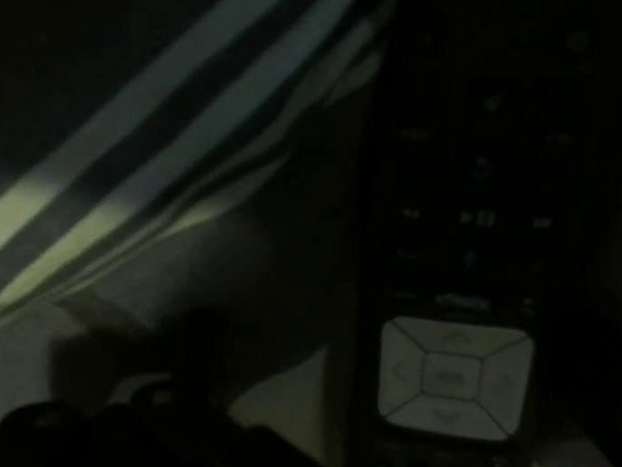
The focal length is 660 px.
If I drew a straight line from pixel (x=245, y=403) to the dark remote control at (x=456, y=377), how long would it be? Use mm. Answer: 50 mm.
Quick one: how much further out is the dark remote control at (x=456, y=377) than pixel (x=75, y=138)? Use mm. Answer: 60 mm.
Tell me the distance from the viewpoint to pixel (x=245, y=403). Use mm. Answer: 158 mm.
Checking: how far is pixel (x=75, y=138) from pixel (x=80, y=361)? Use mm. Answer: 65 mm.
Camera distance of pixel (x=80, y=361)? Use mm. Answer: 137 mm.
pixel (x=428, y=434) further than 80 mm from cam Answer: Yep.
Camera distance of pixel (x=457, y=352)? Use mm. Answer: 146 mm.
What is the depth value of pixel (x=25, y=354)? Use mm. Answer: 132 mm.
